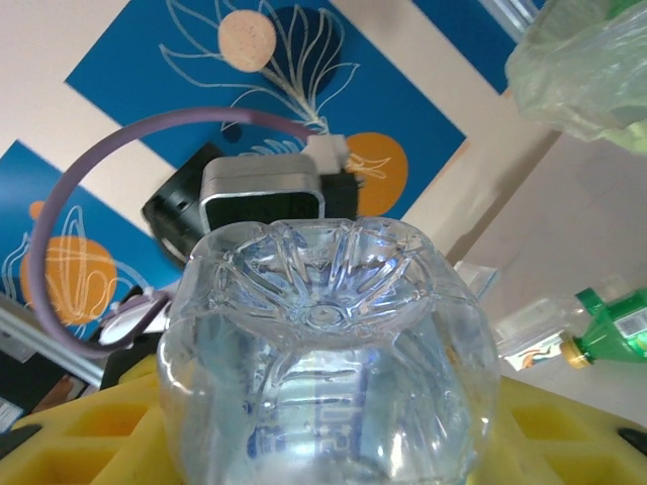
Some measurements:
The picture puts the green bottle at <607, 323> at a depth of 38.6 cm.
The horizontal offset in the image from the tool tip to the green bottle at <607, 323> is 27.7 cm to the right.
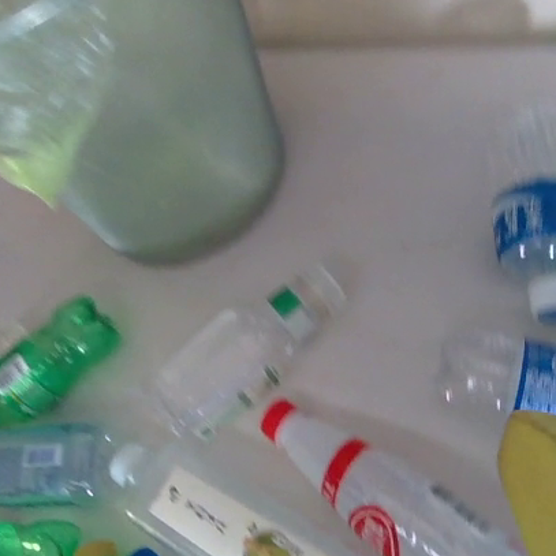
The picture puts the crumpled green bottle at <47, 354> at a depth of 44.4 cm.
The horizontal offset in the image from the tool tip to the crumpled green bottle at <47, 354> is 15.4 cm to the left.
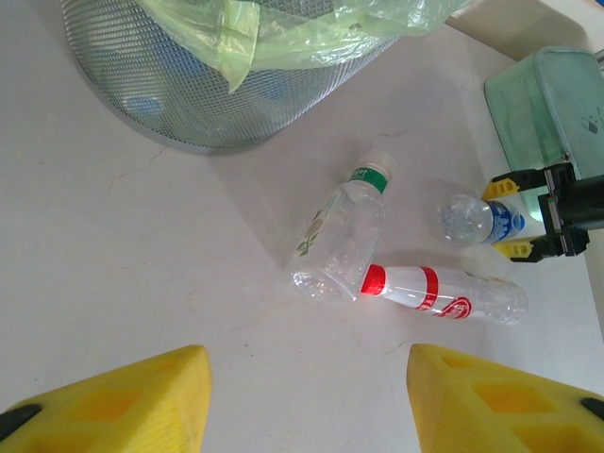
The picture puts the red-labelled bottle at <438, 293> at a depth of 37.5 cm.
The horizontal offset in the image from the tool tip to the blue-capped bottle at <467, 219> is 18.7 cm to the right.
